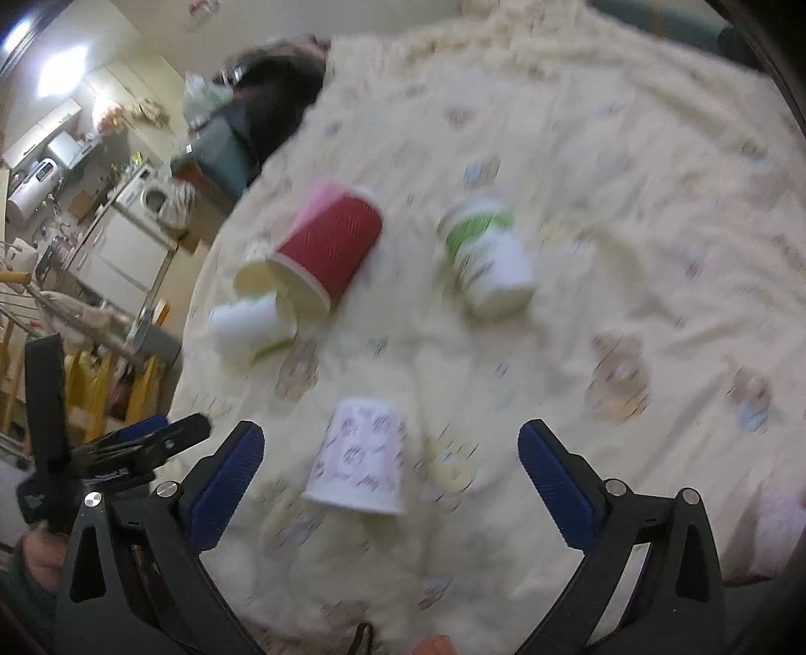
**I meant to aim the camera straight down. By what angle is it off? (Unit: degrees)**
38°

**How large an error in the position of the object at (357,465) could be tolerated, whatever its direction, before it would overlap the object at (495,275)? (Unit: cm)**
9.8 cm

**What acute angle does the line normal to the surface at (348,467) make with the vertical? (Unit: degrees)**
21°

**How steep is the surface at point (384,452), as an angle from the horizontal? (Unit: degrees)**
55°

